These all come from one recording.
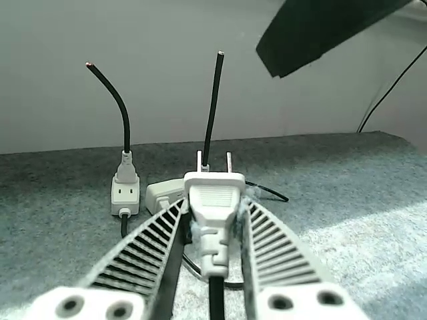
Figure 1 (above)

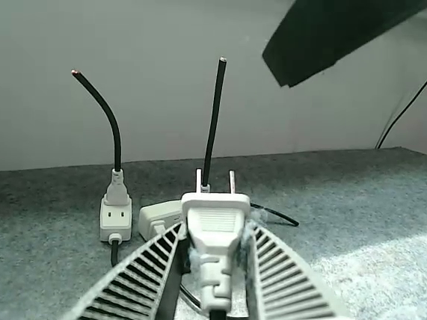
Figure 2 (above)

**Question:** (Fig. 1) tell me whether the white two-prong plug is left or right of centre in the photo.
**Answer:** Left

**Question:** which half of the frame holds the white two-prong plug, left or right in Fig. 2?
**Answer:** Left

